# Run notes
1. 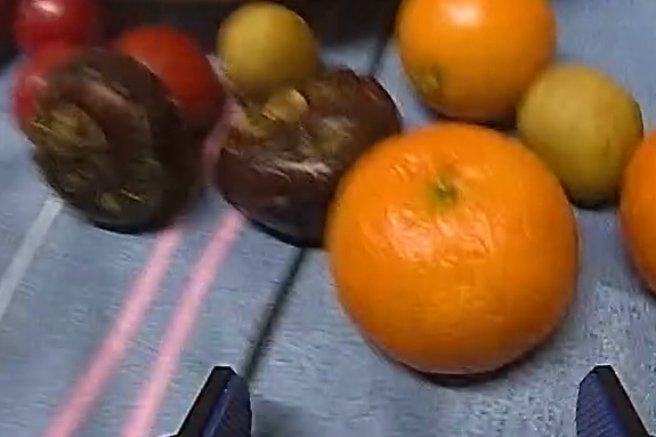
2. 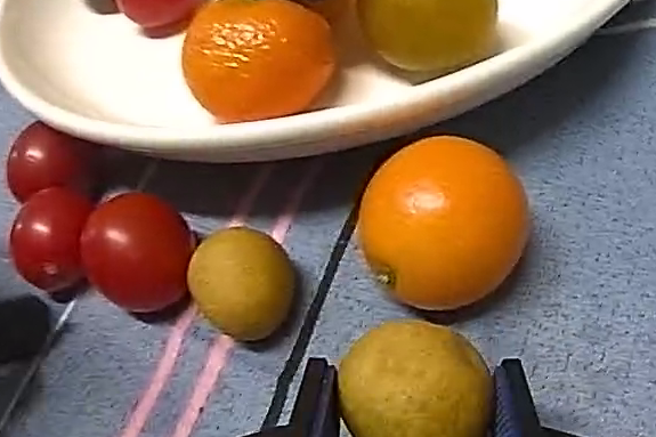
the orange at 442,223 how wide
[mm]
37 millimetres
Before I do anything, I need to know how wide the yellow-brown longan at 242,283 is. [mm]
29 millimetres
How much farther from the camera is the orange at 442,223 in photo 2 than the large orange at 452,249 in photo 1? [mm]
33 millimetres
